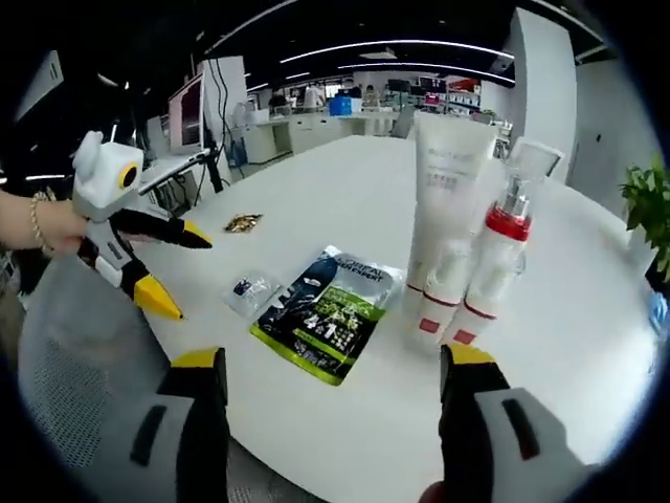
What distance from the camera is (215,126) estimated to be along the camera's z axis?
9.996ft

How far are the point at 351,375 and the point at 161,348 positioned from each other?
0.758 ft

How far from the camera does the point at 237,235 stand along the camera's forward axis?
0.374 meters

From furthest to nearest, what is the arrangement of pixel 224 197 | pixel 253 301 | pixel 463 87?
pixel 463 87
pixel 224 197
pixel 253 301

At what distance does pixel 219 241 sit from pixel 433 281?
361 millimetres

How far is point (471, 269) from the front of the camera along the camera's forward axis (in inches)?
4.55

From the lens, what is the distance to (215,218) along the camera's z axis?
1.454ft

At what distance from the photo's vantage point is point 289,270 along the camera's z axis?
0.939ft

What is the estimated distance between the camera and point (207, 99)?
109.34 inches

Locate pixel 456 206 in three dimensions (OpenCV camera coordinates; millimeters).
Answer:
(90, -32, 139)

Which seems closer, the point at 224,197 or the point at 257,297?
the point at 257,297

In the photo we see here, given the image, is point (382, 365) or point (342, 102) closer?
point (382, 365)

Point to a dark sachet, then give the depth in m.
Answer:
(329, 312), 0.224 m

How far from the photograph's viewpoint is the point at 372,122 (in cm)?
263.2

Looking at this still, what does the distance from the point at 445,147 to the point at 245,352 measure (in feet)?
0.820

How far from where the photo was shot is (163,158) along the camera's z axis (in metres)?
0.627

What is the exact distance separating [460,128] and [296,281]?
23.4 cm

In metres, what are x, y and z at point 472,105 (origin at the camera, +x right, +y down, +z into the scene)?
(3.105, -3.239, 3.341)

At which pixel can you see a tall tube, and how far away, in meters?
[448, 198], 0.140 meters
